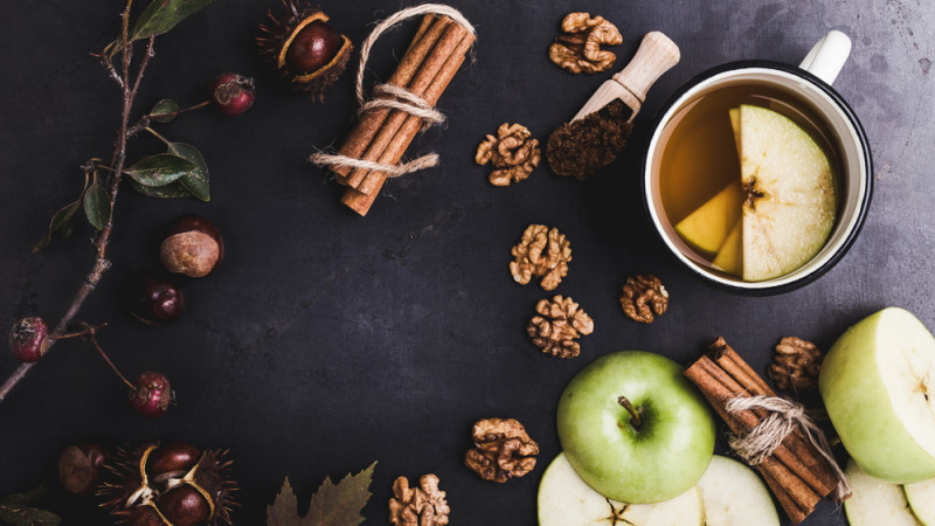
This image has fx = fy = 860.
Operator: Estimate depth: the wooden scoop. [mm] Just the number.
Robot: 375
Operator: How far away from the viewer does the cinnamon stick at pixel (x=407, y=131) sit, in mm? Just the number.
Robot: 368
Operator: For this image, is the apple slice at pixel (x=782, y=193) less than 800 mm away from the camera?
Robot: Yes
